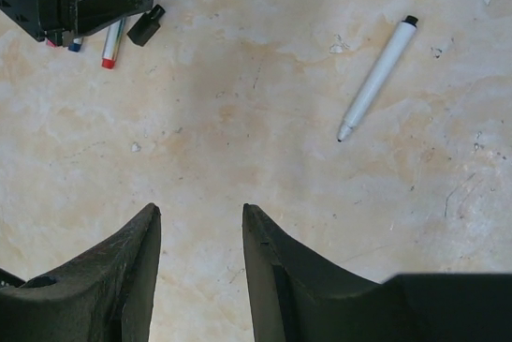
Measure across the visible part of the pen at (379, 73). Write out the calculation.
Actual size ~ 8.5 cm
Endpoints: (339, 142), (413, 17)
Size in the image = sqrt((413 - 339)**2 + (142 - 17)**2) = 145 px
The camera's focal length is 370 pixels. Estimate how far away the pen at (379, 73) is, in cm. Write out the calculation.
Depth = focal length * actual size / size in the image = 370 * 8.5 / 145 = 21.7 cm
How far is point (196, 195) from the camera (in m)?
0.286
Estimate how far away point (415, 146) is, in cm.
22.5
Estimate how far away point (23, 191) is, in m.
0.359
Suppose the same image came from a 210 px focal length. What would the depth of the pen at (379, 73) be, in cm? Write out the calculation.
Depth = focal length * actual size / size in the image = 210 * 8.5 / 145 = 12.3 cm
